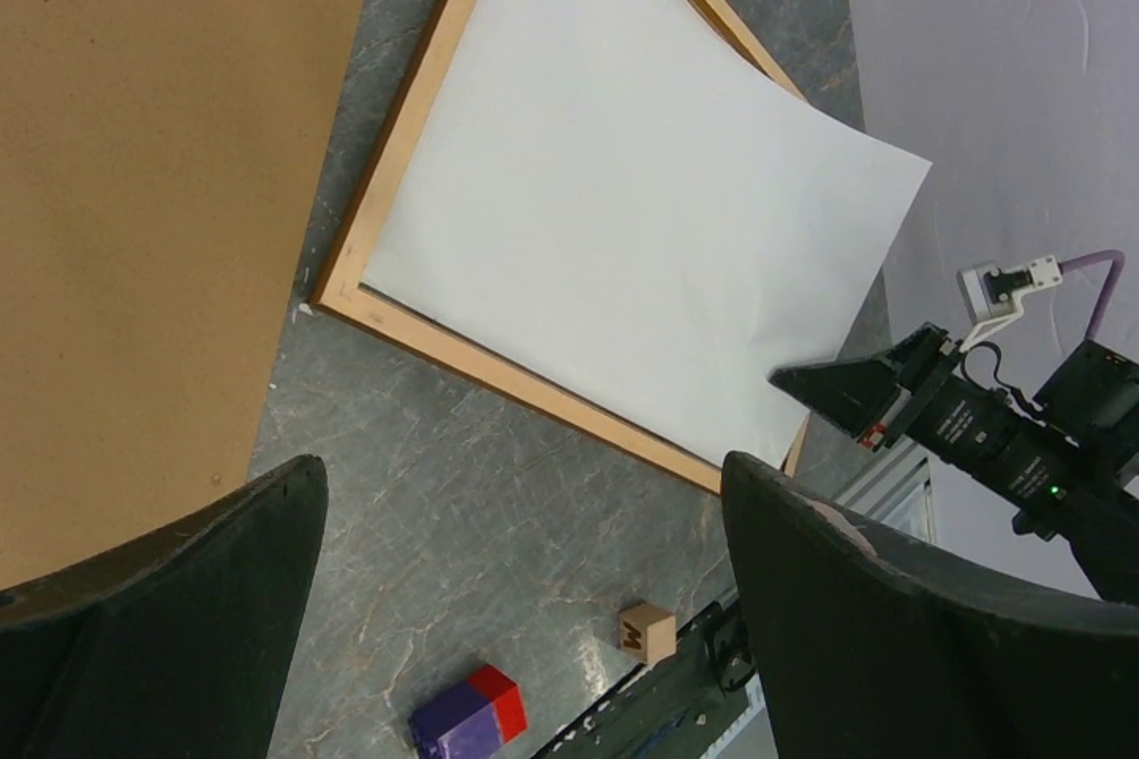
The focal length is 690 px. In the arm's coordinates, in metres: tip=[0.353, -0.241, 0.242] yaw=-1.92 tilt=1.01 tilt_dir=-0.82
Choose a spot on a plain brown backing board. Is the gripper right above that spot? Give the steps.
Plain brown backing board: at (87, 138)
Going straight down, the gripper lands at: (250, 409)
Gap right in the image: about -0.066 m
Gap up in the image: about 0.119 m
Image right, in the arm's axes = (cos(yaw), sin(yaw)) = (cos(-1.92), sin(-1.92)) = (-0.342, -0.940)
Image up, in the arm's axes = (-sin(yaw), cos(yaw)) = (0.940, -0.342)
Move = gap right * image right + gap up * image up = -0.066 * (-0.342, -0.940) + 0.119 * (0.940, -0.342) = (0.134, 0.021) m
Goal = tip + move = (0.353, -0.241) + (0.134, 0.021) = (0.487, -0.220) m
Distance to move = sqrt(0.134^2 + 0.021^2) = 0.136 m
Lined up (within 0.02 m)? 0.136 >= 0.02, so no
